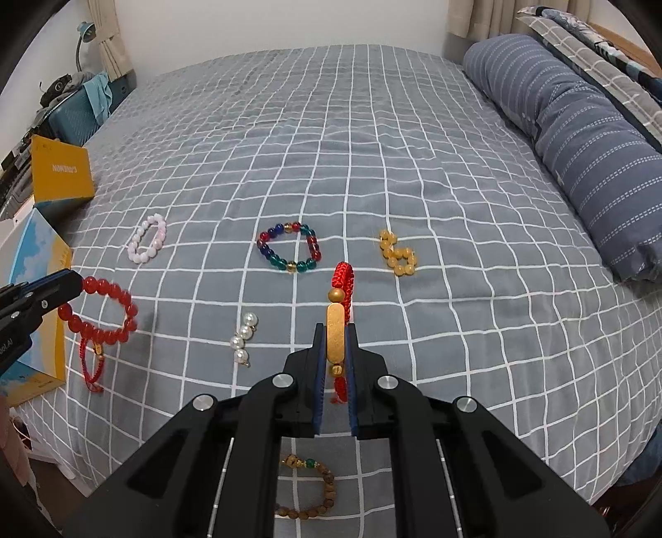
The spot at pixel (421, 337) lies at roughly 0.206 m from the camera.
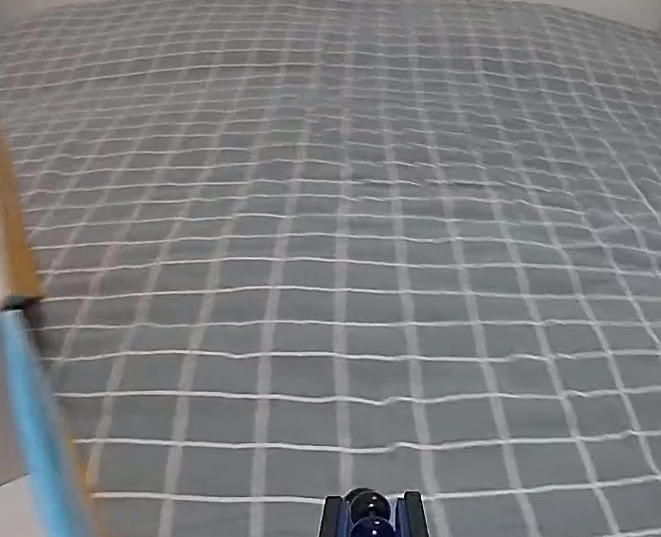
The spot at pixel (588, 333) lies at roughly 0.415 m from the camera.
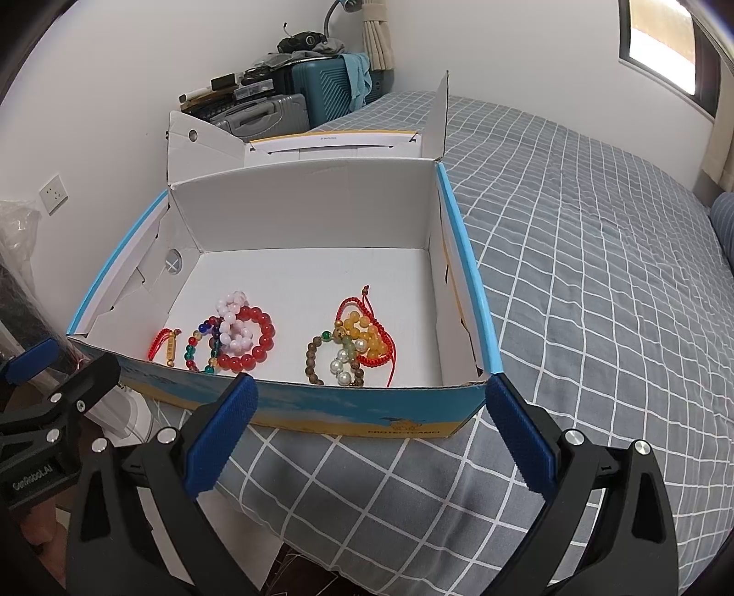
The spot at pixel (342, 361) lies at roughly 0.246 m from the camera.
